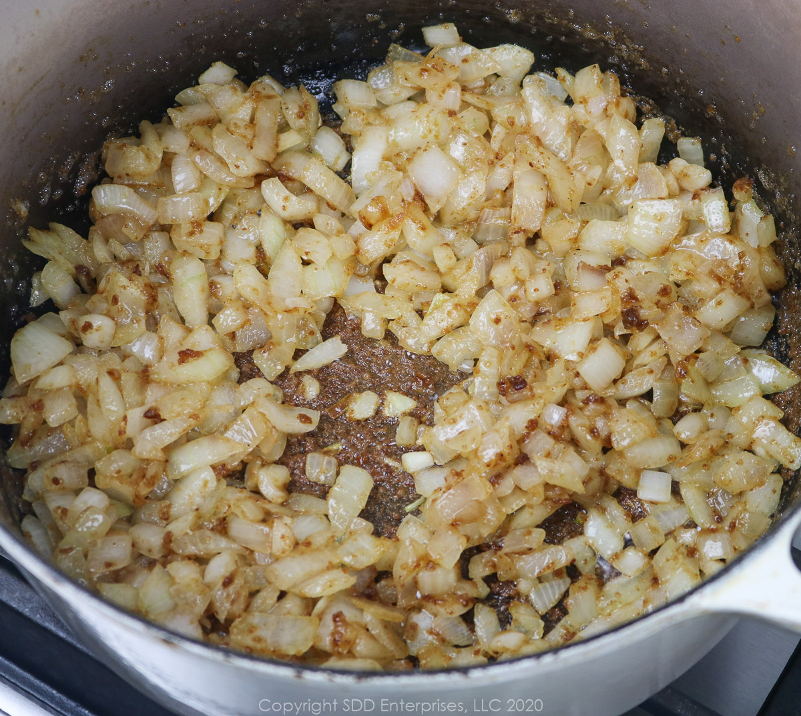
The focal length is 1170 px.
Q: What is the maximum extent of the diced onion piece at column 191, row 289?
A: 0.8 in.
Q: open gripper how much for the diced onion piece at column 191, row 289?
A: 0.4 in.
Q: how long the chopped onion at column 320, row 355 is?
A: 0.7 in.
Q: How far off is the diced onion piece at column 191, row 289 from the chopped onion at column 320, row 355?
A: 1.7 in.
